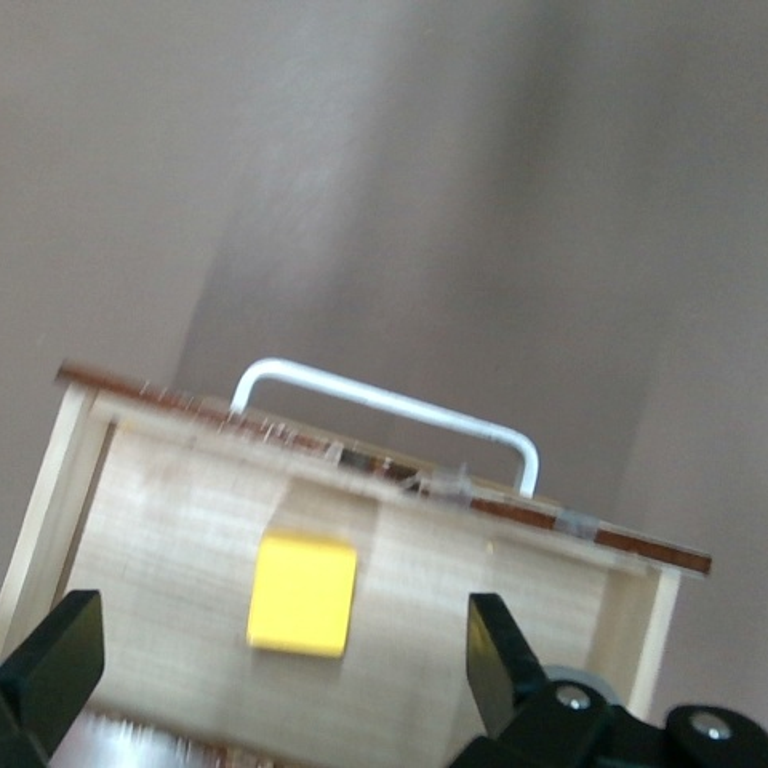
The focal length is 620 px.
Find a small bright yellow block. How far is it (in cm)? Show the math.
Pixel: (303, 592)
Endpoints: (294, 652), (310, 537)
Size in the image = sqrt((310 - 294)^2 + (652 - 537)^2) = 116 px
Physical size ≈ 5.9 cm
Distance = focal length * physical size / size in the image = 620 * 5.9 / 116 = 31.5 cm
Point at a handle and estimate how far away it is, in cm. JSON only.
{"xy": [530, 472], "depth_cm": 35.3}
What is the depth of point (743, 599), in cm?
47.4
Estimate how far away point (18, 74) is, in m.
0.485
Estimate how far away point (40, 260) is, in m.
0.480
